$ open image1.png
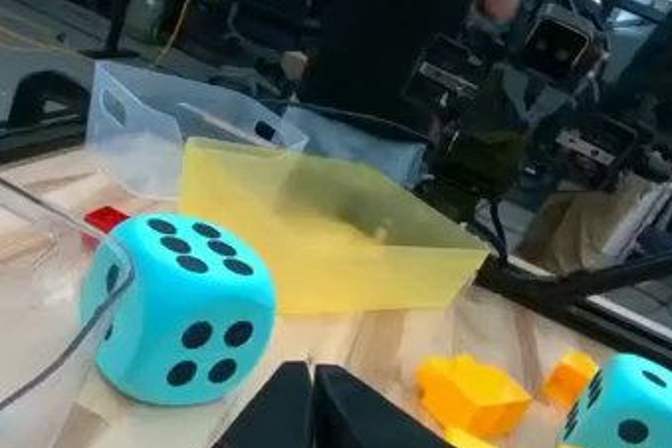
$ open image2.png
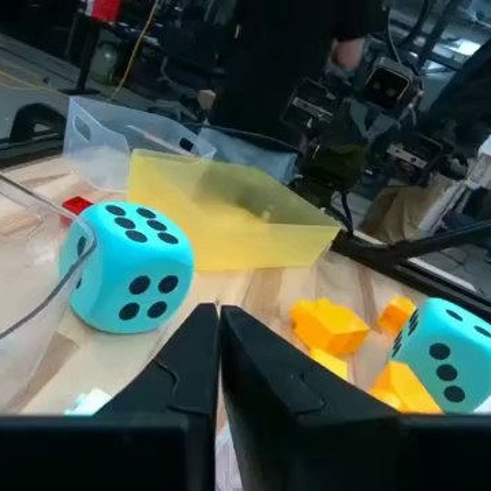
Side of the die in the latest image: left.
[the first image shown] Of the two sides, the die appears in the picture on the left.
